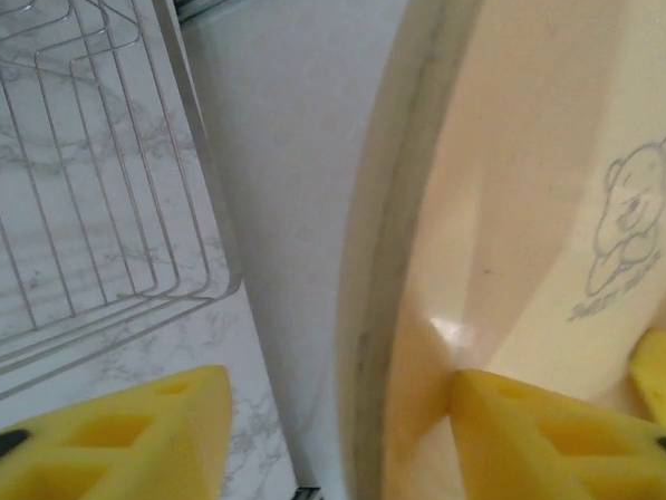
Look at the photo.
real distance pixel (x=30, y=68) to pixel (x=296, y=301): 40.0cm
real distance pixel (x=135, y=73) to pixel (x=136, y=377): 32.3cm
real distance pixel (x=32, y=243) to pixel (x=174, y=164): 20.0cm
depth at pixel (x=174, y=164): 50.8cm
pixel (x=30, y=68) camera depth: 36.5cm
